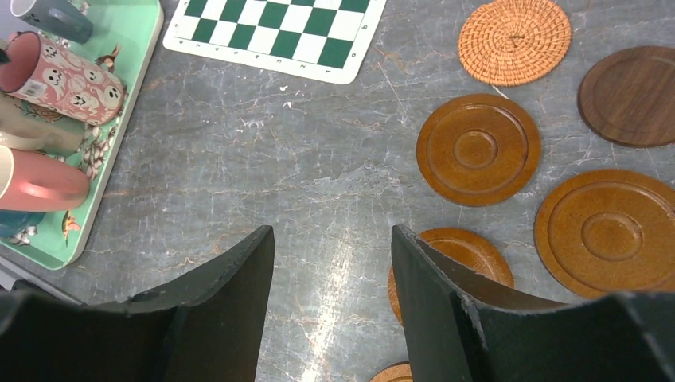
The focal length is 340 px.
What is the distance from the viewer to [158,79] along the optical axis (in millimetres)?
515

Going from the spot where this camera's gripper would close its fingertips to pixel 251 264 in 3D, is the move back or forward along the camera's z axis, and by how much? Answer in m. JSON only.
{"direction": "back", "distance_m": 0.042}

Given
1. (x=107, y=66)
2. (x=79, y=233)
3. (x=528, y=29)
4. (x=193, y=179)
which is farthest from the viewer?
(x=107, y=66)

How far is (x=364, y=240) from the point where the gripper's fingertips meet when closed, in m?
0.209

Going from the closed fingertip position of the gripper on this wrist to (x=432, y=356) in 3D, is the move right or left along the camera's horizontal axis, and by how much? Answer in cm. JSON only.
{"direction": "right", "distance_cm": 2.6}

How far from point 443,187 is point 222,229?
264mm

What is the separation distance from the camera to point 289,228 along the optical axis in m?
0.388

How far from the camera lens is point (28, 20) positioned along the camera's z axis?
527 mm

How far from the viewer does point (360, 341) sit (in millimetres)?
336

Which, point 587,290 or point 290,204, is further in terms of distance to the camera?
point 290,204

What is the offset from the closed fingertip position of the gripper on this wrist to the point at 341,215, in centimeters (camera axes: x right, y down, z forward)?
(0.7, 0.7, 21.9)

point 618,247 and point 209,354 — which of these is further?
point 618,247

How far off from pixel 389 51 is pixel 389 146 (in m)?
0.111

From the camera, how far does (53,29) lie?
551 millimetres

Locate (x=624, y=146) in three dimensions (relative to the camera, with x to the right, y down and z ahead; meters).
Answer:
(0.245, -0.039, 0.289)

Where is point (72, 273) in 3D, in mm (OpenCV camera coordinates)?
(-390, 120, 503)

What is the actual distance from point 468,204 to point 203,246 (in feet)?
1.024

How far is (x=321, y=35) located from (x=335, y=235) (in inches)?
9.69

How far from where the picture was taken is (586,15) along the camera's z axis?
31.9 centimetres

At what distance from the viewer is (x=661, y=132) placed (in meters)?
0.276

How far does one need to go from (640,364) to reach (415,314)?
7.8cm

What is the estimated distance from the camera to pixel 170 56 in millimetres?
515

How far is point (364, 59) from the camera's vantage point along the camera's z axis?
1.294ft

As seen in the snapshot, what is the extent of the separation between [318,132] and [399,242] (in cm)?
28.3

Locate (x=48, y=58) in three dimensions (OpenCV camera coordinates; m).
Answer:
(-0.361, -0.168, 0.427)

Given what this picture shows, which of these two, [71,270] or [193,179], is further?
[71,270]

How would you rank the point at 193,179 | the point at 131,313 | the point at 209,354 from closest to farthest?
the point at 131,313
the point at 209,354
the point at 193,179
